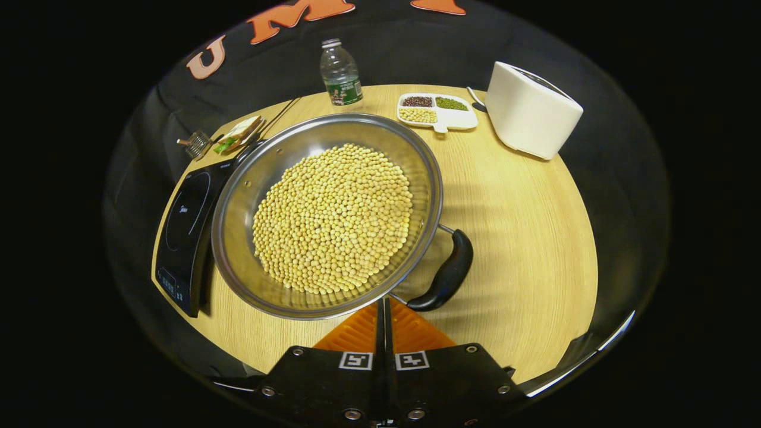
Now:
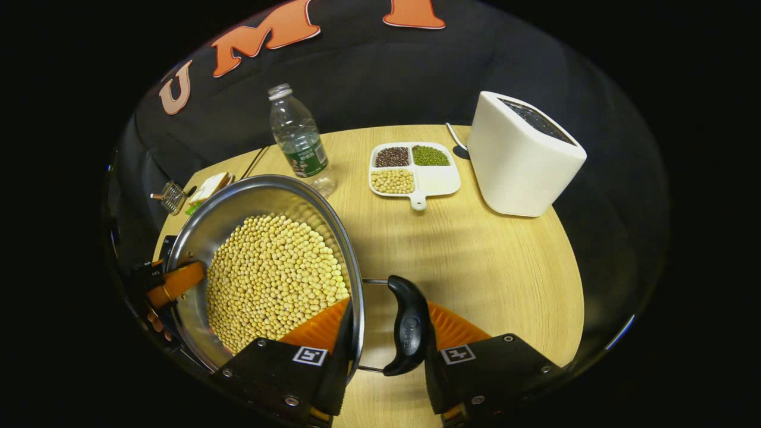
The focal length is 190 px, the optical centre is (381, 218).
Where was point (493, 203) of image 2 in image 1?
[506, 139]
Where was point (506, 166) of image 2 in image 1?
[509, 115]
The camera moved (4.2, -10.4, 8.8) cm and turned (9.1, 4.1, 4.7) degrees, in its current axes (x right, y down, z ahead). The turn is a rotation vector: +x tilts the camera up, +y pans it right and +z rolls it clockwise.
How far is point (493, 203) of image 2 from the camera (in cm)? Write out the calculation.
Same point in image 1: (506, 139)
Lens distortion: too large to triangulate
Depth ~ 20.1 cm
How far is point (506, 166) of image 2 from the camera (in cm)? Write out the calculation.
Same point in image 1: (509, 115)
Lens distortion: too large to triangulate
Depth ~ 16.3 cm
